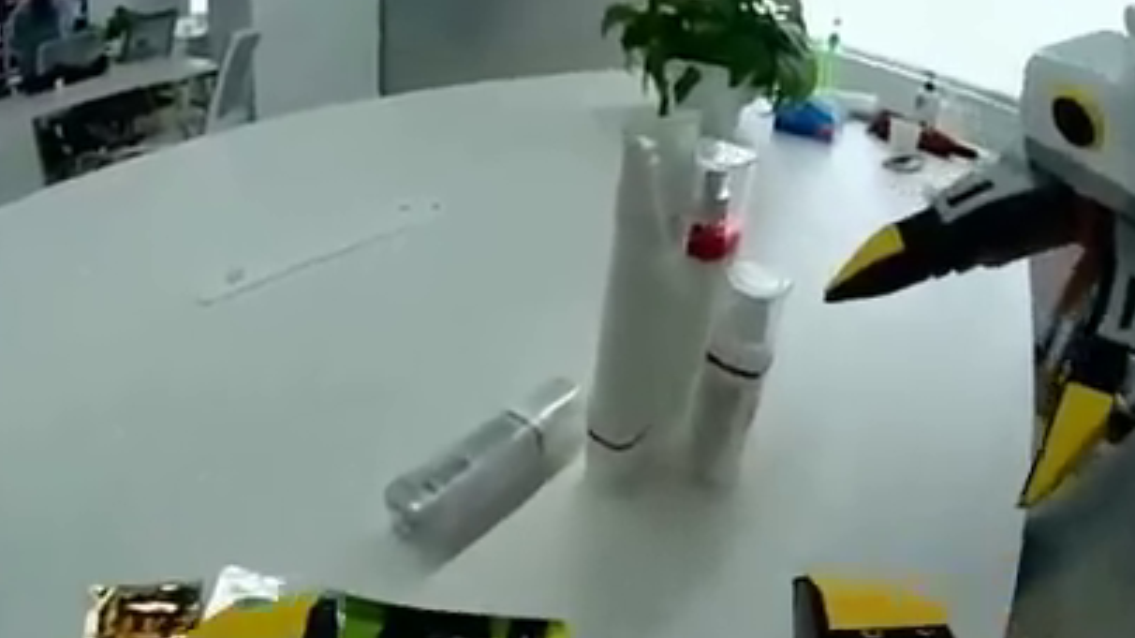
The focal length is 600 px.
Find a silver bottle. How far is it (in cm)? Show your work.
Location: (484, 462)
Endpoints: (469, 430), (518, 506)
Apparent size = √((518 − 469)² + (506 − 430)²) = 90 px
Actual size ≈ 4.6 cm
Depth = focal length × actual size / apparent size = 600 × 4.6 / 90 = 30.7 cm
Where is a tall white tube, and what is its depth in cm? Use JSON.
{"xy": [653, 302], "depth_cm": 24.6}
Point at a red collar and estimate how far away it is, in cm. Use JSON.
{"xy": [712, 243], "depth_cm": 27.1}
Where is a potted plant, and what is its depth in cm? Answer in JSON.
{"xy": [717, 35], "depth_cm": 87.1}
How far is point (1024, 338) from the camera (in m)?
0.466
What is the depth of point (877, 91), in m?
2.029
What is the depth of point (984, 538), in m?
0.265
